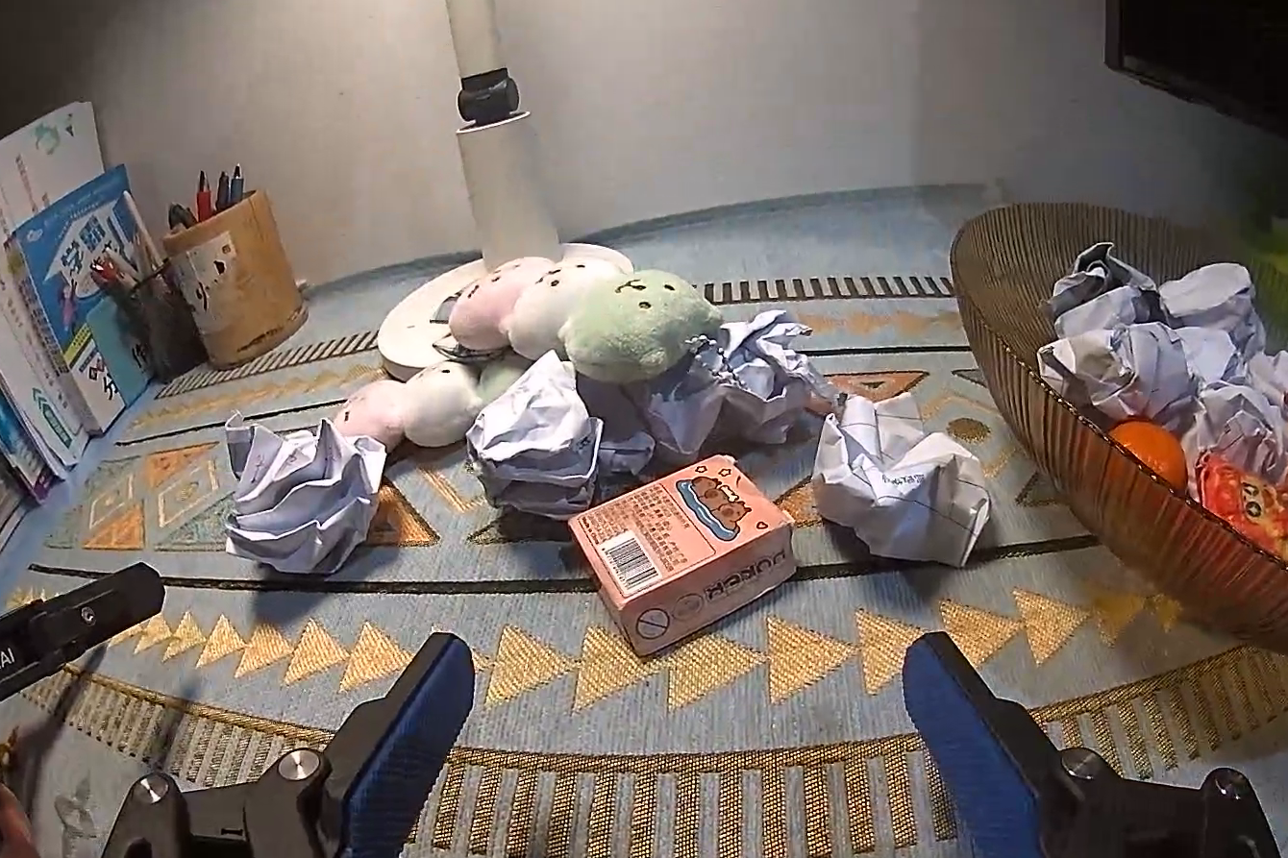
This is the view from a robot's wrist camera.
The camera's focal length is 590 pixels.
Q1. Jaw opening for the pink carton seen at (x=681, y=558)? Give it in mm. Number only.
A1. 57

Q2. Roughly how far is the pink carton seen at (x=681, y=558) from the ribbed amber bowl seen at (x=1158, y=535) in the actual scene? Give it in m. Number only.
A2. 0.125

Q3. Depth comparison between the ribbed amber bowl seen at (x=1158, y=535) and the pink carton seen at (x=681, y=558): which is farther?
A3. pink carton

